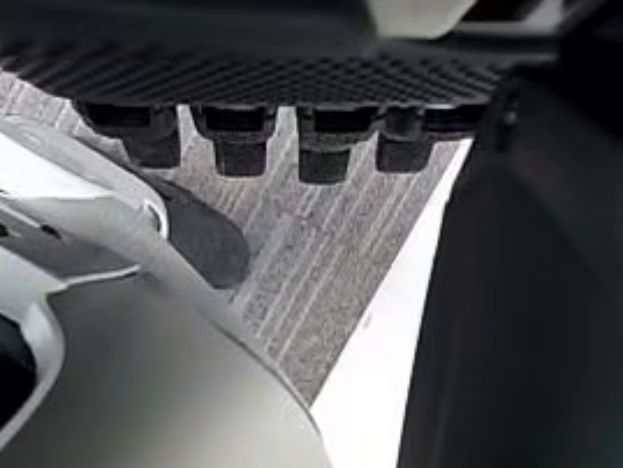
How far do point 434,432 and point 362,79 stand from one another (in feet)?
0.132

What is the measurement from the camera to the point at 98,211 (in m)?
0.227

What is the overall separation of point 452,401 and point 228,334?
3.11 inches

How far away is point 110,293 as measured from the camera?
118 mm

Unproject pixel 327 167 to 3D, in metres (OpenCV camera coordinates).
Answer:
(0.003, -0.013, 0.142)

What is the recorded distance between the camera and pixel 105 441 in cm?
7.2

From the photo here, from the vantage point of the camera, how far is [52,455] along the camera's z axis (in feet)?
0.218

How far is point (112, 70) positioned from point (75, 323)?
0.038 metres

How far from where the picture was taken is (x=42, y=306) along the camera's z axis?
0.106 m

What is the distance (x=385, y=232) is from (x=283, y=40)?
54.3cm

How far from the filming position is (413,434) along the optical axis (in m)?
0.071

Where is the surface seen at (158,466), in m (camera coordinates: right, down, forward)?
(-0.016, 0.025, 0.072)

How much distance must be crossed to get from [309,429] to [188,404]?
0.086 feet

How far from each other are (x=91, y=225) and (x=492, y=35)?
0.155 metres

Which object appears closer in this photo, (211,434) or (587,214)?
(587,214)

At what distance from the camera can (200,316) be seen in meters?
0.130

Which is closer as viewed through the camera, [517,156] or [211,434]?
[517,156]

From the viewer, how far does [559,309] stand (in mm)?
51

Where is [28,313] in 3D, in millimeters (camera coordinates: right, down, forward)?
(-46, 13, 111)

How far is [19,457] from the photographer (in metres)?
0.064
